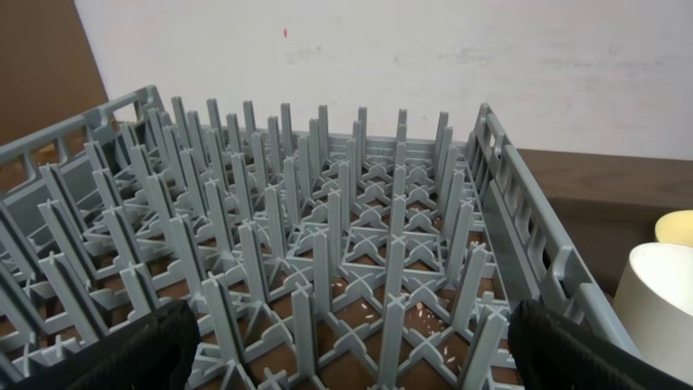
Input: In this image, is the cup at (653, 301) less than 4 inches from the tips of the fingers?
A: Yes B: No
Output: B: No
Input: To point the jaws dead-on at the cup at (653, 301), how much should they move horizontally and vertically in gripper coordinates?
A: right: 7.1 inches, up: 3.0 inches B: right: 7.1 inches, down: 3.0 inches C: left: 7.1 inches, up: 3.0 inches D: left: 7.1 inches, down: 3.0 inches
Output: B: right: 7.1 inches, down: 3.0 inches
